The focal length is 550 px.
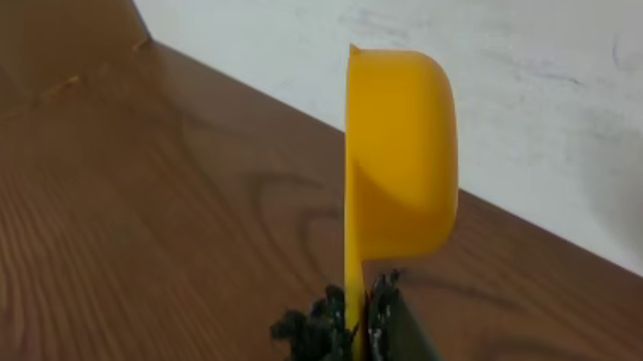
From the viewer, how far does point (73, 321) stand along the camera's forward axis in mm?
487

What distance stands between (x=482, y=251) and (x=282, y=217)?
0.606 ft

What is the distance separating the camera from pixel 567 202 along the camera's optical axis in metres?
0.368

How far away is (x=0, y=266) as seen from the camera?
0.579m

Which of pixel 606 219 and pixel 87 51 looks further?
pixel 87 51

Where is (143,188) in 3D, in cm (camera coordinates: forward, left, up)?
(61.1, 19.3, -0.8)

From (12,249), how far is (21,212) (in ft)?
0.220

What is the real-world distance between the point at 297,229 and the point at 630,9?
1.040 feet

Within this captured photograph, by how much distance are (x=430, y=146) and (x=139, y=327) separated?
415 millimetres

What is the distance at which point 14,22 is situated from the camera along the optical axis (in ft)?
2.712

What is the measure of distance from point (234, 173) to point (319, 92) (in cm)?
12.3

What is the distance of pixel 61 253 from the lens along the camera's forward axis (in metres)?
0.566

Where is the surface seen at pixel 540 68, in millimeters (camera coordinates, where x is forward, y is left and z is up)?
(316, -129, 66)

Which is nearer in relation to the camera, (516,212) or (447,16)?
(447,16)

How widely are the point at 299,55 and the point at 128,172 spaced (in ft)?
0.830

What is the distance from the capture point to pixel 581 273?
37.1 cm

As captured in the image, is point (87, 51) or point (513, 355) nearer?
point (513, 355)

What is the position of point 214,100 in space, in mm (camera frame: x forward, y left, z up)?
(718, 138, 105)

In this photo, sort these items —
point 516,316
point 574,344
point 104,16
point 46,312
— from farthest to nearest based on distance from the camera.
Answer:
point 104,16 > point 46,312 > point 516,316 > point 574,344

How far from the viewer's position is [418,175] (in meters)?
0.097

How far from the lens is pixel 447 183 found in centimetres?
9.9

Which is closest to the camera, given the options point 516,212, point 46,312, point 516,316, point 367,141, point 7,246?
point 367,141

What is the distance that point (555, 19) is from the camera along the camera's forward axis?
0.941ft
